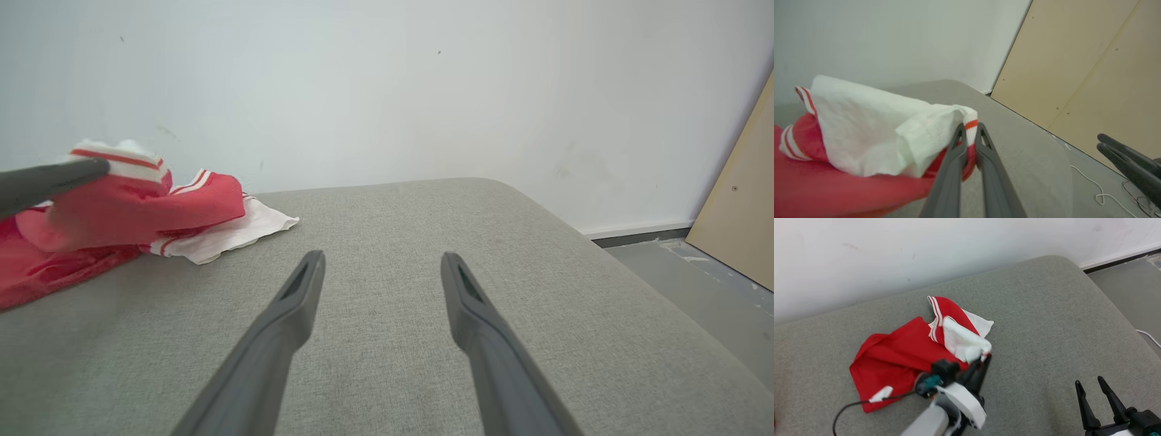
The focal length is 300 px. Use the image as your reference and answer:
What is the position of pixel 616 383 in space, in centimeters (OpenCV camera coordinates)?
(16.1, 11.5, 19.8)

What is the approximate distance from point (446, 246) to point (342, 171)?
0.40 m

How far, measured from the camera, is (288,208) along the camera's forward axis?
401 millimetres

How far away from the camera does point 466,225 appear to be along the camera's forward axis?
361 millimetres

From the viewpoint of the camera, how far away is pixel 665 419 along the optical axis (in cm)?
18.1

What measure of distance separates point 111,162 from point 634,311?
16.13 inches

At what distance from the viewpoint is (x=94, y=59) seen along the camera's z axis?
1.622 feet

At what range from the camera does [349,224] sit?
35.6 centimetres

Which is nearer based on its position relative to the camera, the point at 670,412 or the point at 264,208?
the point at 670,412

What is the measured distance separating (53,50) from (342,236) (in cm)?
62.1

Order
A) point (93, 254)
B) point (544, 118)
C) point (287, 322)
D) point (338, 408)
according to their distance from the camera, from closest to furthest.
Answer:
point (287, 322) → point (338, 408) → point (93, 254) → point (544, 118)

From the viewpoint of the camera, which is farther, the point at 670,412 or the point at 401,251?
the point at 401,251

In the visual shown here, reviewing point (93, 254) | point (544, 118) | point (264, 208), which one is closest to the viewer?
point (93, 254)

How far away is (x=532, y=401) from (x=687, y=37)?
3.233 ft

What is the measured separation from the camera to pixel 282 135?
0.61 meters

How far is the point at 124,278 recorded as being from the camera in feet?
0.88

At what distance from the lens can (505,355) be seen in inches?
2.86

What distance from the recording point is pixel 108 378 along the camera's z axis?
190 millimetres

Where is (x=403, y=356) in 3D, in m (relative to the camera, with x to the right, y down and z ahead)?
(0.014, 0.099, 0.211)

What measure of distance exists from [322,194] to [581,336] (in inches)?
13.78

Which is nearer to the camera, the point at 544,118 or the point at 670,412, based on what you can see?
the point at 670,412

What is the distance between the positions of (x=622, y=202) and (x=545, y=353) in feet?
2.86

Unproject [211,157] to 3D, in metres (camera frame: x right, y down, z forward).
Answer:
(-0.350, -0.120, 0.608)
